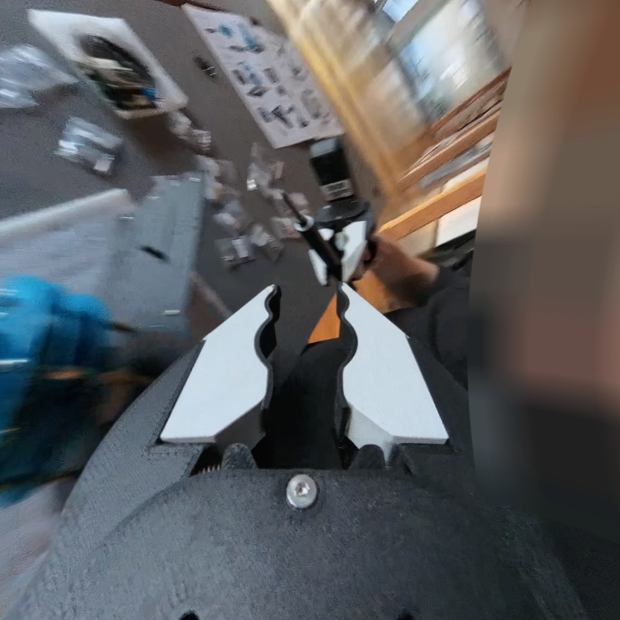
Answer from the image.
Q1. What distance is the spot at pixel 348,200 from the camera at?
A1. Close to 37.9 cm.

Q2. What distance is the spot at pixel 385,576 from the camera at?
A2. Close to 4.0 cm.

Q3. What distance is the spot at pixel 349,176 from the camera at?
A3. Close to 34.5 cm.

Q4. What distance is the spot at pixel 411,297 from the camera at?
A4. Close to 44.7 cm.

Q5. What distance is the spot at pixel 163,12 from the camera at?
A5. Close to 44.2 cm.

